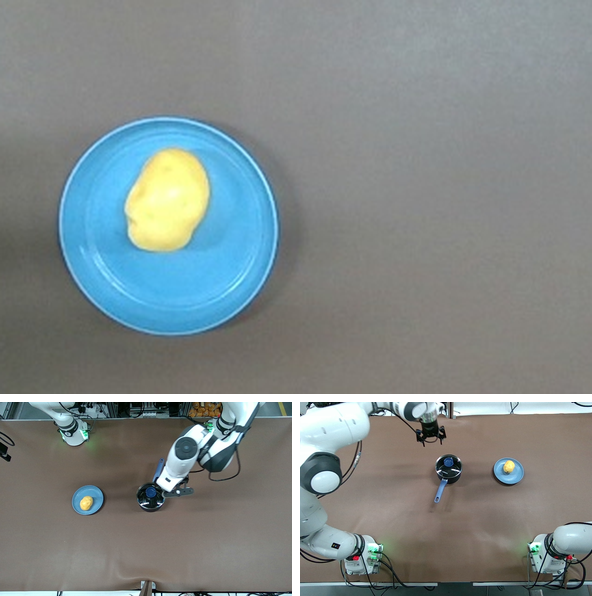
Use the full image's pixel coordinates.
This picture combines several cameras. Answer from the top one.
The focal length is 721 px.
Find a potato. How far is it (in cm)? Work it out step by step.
Pixel: (167, 203)
Edge pixels: (144, 250), (192, 153)
Size in the image = sqrt((192 - 144)^2 + (250 - 153)^2) = 108 px
True size: about 9.3 cm
Distance from the camera = focal length * true size / size in the image = 721 * 9.3 / 108 = 62.1 cm
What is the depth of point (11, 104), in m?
0.662
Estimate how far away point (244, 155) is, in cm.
64.5
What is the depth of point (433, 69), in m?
0.652
